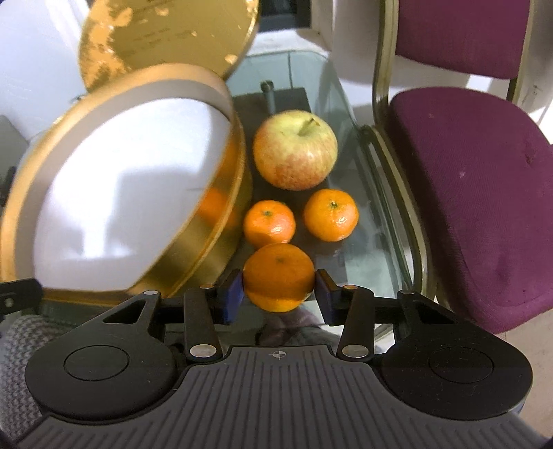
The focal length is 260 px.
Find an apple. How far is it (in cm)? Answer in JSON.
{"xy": [296, 150], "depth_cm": 21.3}
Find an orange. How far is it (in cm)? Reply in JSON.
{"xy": [279, 276], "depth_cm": 13.5}
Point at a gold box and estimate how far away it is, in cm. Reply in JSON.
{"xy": [194, 263], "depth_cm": 18.6}
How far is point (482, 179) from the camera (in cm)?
25.8
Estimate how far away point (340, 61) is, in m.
0.446
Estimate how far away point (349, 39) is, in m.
0.396
